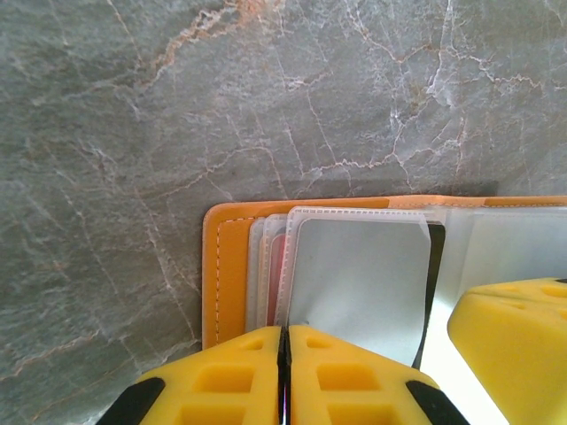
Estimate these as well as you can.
Q: Calculate the distance from the tabletop at <133, 133> to the card holder at <232, 266>.
A: 4 cm.
Q: Is the tabletop at <133, 133> more than 20 cm from where the picture was taken?
(a) No (b) Yes
A: a
Q: Need depth of the card holder at <232, 266> from the camera.
(a) 9 cm (b) 30 cm (c) 5 cm (d) 16 cm
A: a
Q: Looking at this photo, is the point at <480, 362> or the point at <463, 91> farther from where the picture was taken?
(a) the point at <480, 362> (b) the point at <463, 91>
A: b
Q: Need depth of the point at <346, 173> from the camera.
(a) 32 cm (b) 10 cm (c) 18 cm (d) 57 cm
A: b
